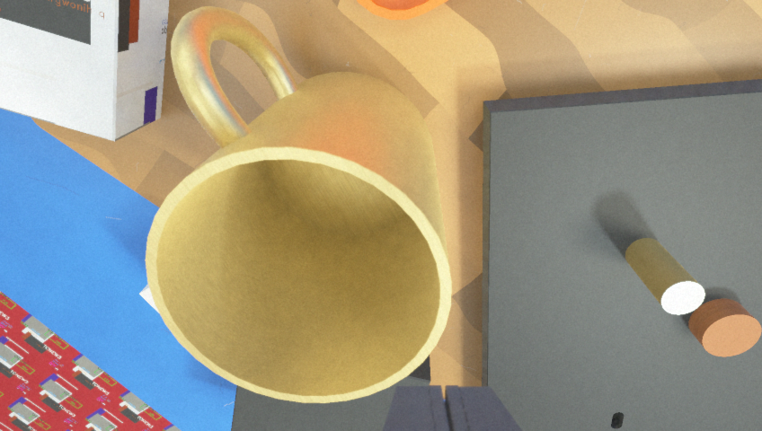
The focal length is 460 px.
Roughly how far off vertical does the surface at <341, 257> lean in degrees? 0
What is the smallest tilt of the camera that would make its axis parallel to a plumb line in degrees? 27
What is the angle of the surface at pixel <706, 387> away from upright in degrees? 90
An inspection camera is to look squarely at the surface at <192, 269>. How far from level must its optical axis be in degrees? 0
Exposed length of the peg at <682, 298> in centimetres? 4
